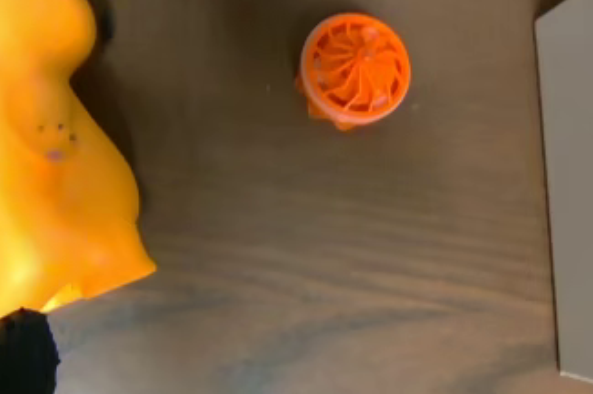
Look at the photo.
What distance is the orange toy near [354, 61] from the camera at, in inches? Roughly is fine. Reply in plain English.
The orange toy near [354, 61] is at a depth of 11 in.
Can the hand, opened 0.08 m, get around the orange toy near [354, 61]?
Yes
